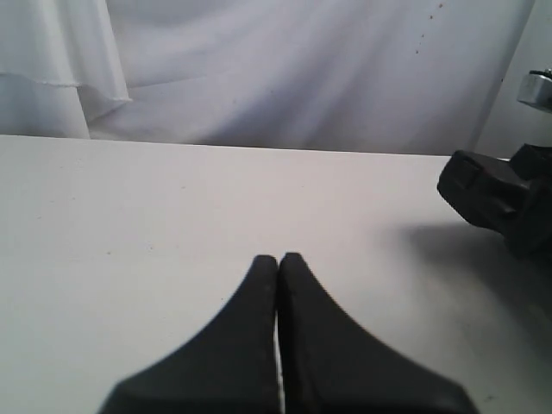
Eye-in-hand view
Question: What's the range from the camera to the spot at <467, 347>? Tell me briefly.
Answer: 361 mm, roughly.

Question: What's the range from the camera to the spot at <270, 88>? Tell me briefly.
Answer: 845 mm, roughly.

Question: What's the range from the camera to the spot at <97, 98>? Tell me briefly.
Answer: 841 mm, roughly.

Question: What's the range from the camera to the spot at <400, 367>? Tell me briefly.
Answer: 63 mm, roughly.

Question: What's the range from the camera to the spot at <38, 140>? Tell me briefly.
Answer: 700 mm, roughly.

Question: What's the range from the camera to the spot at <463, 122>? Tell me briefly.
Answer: 897 mm, roughly.

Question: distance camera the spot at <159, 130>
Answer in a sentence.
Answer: I'd say 885 mm.

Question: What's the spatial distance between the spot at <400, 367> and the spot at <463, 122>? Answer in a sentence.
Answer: That's roughly 930 mm.

